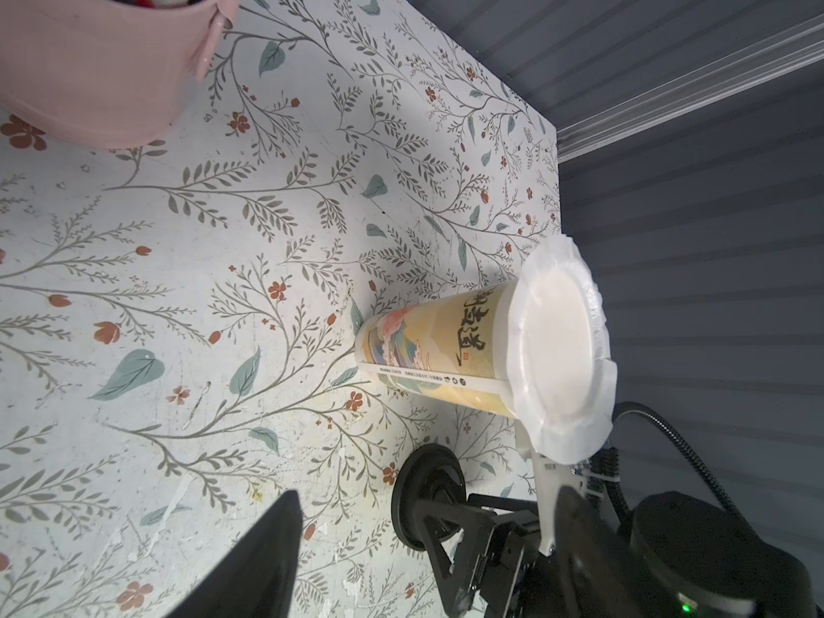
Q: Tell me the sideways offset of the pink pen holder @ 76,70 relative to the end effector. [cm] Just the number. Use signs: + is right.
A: -14.1
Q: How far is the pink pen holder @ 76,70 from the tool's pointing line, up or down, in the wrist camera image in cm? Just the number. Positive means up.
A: +10.6
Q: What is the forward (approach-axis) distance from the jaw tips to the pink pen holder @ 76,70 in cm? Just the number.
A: 10.5
